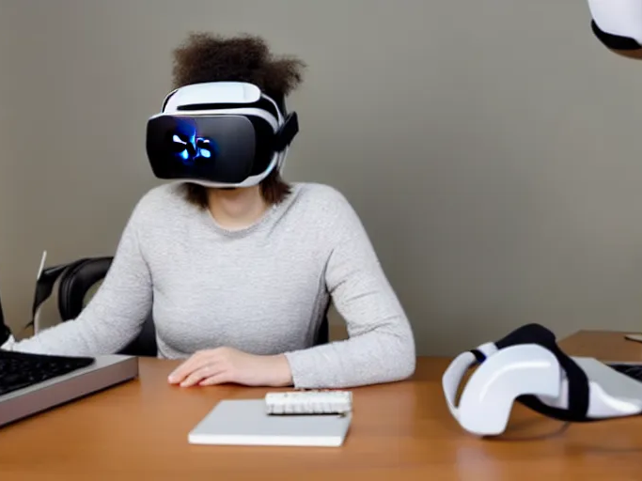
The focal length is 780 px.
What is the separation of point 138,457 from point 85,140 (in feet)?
6.25

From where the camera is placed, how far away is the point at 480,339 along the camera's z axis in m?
2.25

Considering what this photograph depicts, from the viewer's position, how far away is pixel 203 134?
123 cm

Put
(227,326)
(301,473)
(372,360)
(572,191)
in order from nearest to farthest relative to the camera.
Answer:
1. (301,473)
2. (372,360)
3. (227,326)
4. (572,191)

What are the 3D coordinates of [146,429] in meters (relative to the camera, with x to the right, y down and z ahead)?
(-0.19, 0.21, 0.86)

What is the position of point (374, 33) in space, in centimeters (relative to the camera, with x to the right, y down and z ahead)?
(16, -60, 227)

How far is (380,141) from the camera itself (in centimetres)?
228

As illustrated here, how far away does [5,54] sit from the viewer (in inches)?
99.2

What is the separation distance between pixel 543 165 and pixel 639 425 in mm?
1432

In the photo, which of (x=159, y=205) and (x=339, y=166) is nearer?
(x=159, y=205)

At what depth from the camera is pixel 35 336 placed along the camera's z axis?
4.39 ft

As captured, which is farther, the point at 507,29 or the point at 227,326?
the point at 507,29

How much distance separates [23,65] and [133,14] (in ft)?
1.31

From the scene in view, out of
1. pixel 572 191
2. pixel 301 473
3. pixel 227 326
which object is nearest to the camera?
pixel 301 473

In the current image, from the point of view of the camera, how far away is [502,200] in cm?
222

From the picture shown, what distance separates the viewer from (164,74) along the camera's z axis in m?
2.45

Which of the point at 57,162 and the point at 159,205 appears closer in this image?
the point at 159,205

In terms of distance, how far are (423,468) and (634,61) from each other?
5.70 feet

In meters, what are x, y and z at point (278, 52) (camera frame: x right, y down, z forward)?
(-0.13, -0.56, 2.34)

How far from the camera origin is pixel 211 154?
1244 mm

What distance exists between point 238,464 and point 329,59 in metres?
1.75

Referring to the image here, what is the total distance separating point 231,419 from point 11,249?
1.92m

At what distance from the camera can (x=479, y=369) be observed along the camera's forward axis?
0.77 meters
